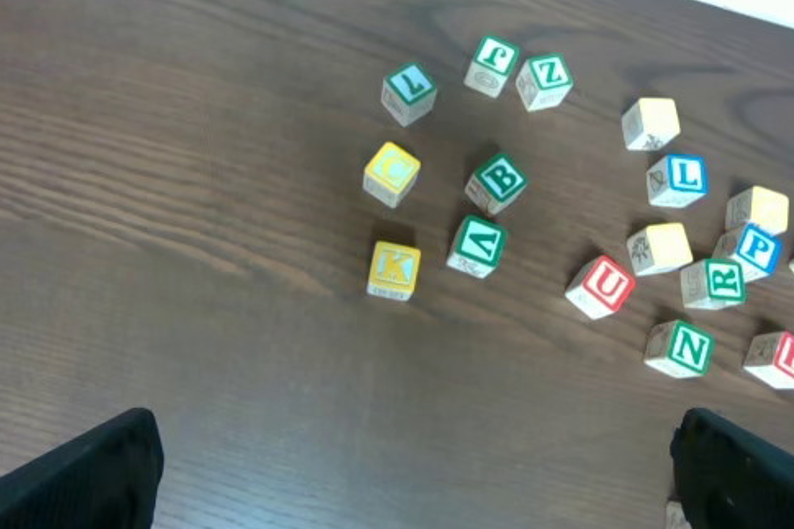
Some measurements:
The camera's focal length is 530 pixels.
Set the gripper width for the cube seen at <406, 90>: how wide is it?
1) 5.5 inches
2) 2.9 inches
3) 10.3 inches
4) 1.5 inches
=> 4) 1.5 inches
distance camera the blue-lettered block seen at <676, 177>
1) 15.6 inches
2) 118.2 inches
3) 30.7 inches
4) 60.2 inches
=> 1) 15.6 inches
